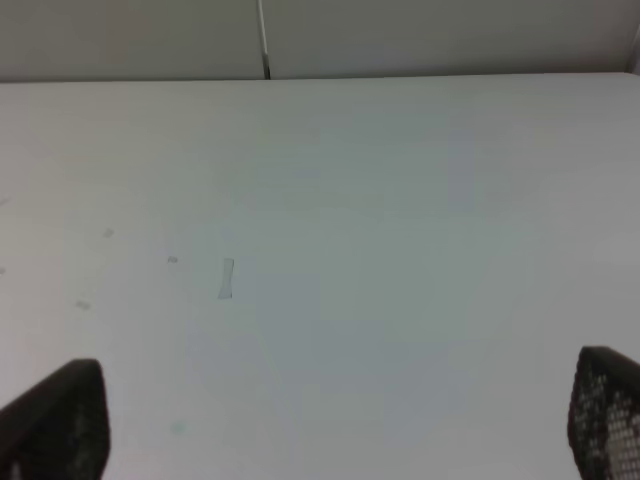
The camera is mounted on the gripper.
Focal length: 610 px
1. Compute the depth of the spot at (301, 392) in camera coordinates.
14.2 inches from the camera.
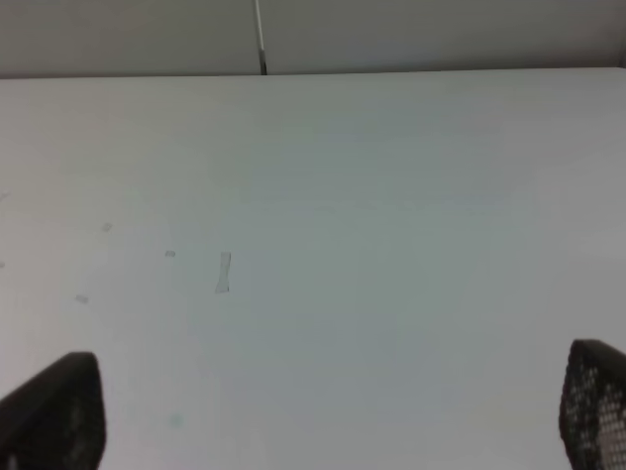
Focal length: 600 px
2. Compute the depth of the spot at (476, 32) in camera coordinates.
25.7 inches from the camera.
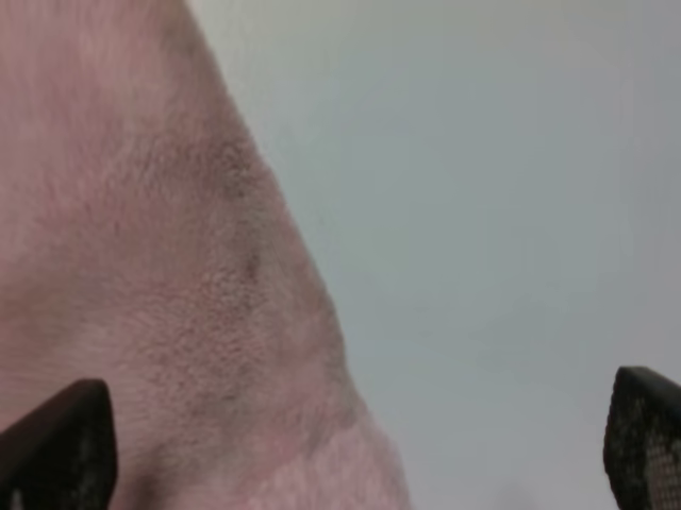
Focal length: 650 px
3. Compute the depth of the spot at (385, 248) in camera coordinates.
7.9 inches from the camera.
